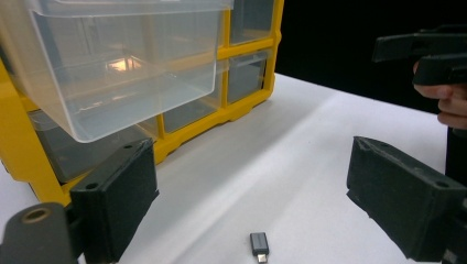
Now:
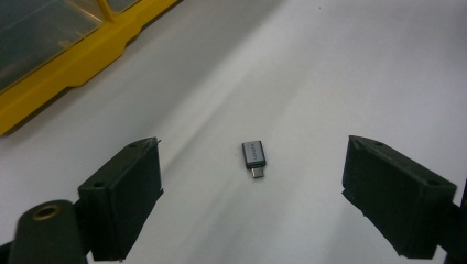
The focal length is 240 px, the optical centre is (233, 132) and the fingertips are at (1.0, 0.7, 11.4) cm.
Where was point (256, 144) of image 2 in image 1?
[261, 235]
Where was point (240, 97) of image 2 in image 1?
[249, 199]
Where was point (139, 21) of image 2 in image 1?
[180, 140]
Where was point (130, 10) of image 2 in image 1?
[176, 132]
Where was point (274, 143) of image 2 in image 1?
[276, 237]
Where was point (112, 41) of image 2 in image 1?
[159, 151]
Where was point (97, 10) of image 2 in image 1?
[155, 130]
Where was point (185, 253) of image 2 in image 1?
out of view
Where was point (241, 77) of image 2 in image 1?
[251, 185]
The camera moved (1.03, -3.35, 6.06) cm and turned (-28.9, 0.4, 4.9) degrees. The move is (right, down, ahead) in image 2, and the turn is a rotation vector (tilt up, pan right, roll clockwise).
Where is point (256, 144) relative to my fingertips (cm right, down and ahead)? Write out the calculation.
In image 1: (261, 235)
Lens distortion: small
Without the rotation = (261, 235) rotated by (28.9, -0.4, -4.9) degrees = (260, 106)
Shift in y = 106 - 144 = -38 px
Pixels from centre = 106 - 132 = -26 px
Depth = (focal length · move down - pixels from centre · move ahead) / shift = (240 · (-3.35) - (-26) · 6.06) / (-38) = (-804 - (-157.56)) / (-38) = -646.44 / (-38) = 17.0 cm
Right of the camera = (x - centre x) · depth / focal length = (256 - 233) · 17.0 / 240 = 1.6 cm
Down from the camera = (y - centre y) · depth / focal length = (144 - 132) · 17.0 / 240 = 0.8 cm
Offset = (right, down, depth) - fingertips = (1.6, 0.8, 17.0) - (1.0, 0.7, 11.4) = (0.6, 0.1, 5.6) cm
If I closed now, would that point be between the fingertips? no
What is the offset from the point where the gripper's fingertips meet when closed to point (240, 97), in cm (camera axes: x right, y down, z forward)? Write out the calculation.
In image 1: (249, 199)
Lens distortion: small
Without the rotation = (249, 199) rotated by (28.9, -0.4, -4.9) degrees = (248, 74)
Shift in y = 74 - 97 = -23 px
Pixels from centre = 74 - 132 = -58 px
Depth = (focal length · move down - pixels from centre · move ahead) / shift = (240 · (-3.35) - (-58) · 6.06) / (-23) = (-804 - (-351.48)) / (-23) = -452.52 / (-23) = 19.7 cm
Right of the camera = (x - centre x) · depth / focal length = (240 - 233) · 19.7 / 240 = 0.6 cm
Down from the camera = (y - centre y) · depth / focal length = (97 - 132) · 19.7 / 240 = -2.9 cm
Offset = (right, down, depth) - fingertips = (0.6, -2.9, 19.7) - (1.0, 0.7, 11.4) = (-0.4, -3.6, 8.3) cm
If I closed now, would that point be between the fingertips? no
